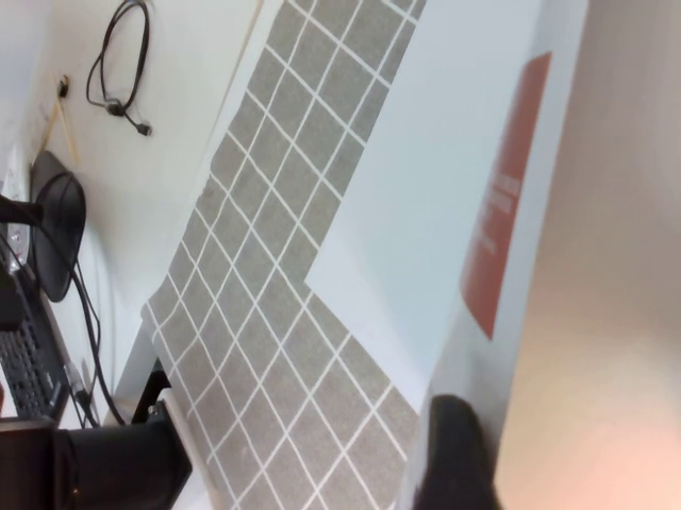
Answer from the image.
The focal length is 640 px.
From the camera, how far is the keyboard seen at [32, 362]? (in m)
0.890 meters

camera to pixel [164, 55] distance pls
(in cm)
63.0 centimeters

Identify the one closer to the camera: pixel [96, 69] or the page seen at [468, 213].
the page seen at [468, 213]

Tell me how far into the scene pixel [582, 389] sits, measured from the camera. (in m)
0.271 meters

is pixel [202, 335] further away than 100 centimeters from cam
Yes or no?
no

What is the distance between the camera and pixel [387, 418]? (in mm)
389 millimeters

